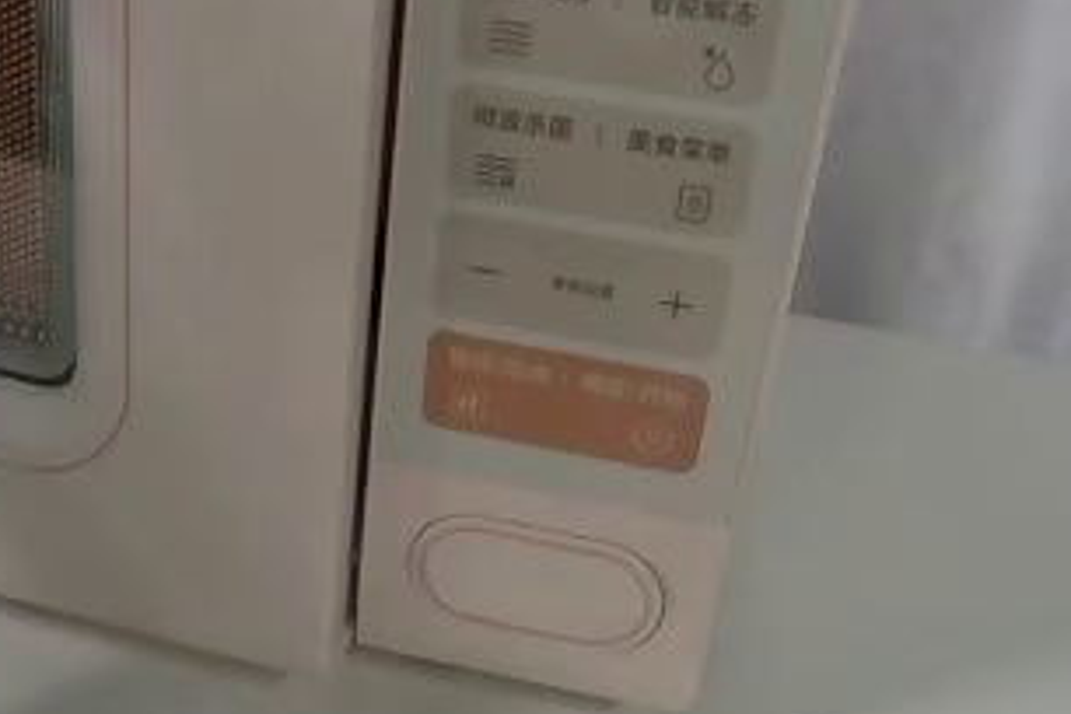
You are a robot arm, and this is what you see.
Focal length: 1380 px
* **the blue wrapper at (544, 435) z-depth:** not in this picture
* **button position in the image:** (533, 586)
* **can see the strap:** N
